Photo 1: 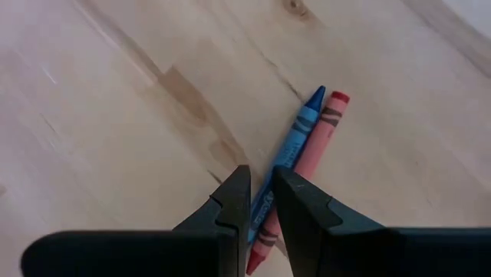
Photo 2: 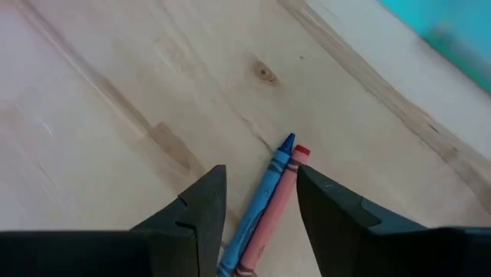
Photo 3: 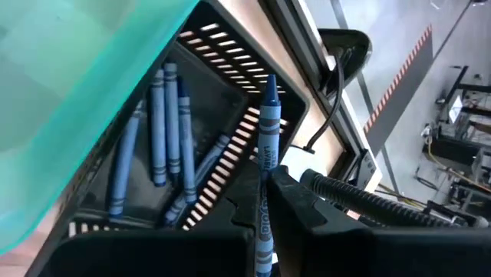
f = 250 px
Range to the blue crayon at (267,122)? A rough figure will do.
100 millimeters
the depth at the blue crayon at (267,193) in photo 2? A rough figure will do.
135 millimeters
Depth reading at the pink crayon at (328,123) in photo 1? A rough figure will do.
112 millimeters
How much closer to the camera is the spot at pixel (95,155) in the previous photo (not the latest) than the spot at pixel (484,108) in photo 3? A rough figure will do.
3242 millimeters
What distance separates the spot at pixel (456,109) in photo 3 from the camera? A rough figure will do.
3342 millimeters
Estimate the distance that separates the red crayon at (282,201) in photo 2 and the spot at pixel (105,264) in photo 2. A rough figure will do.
110 millimeters
